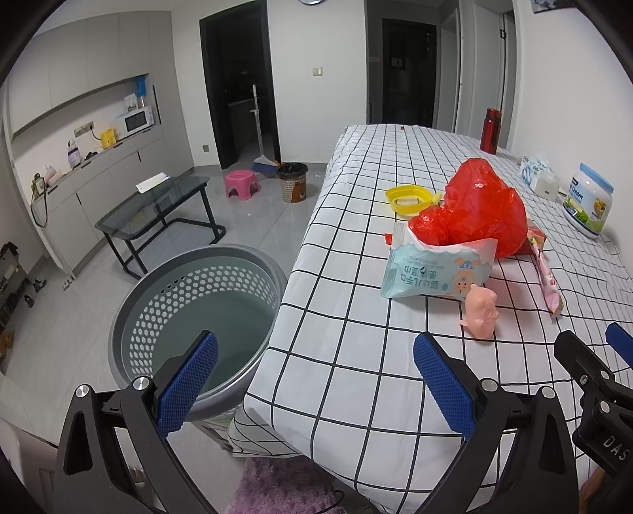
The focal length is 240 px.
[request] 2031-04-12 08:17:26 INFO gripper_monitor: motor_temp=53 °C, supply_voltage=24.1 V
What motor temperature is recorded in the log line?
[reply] 53 °C
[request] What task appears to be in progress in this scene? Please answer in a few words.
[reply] Possibly tidying the table, though this is unclear.
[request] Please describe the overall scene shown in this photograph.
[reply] The photograph shows an indoor living space with pale walls, a light tiled floor and a built-in cabinet unit on the left. A table with a checked cloth occupies the right side and holds assorted household items, while a large grey basket stands beside it. Dark gripper arms with blue pads are visible along the bottom of the view.
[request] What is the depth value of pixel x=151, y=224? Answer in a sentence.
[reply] I'd say 1043 mm.
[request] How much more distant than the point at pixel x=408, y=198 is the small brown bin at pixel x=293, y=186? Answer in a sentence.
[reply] Depth difference is 1423 mm.
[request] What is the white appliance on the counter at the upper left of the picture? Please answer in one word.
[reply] Microwave
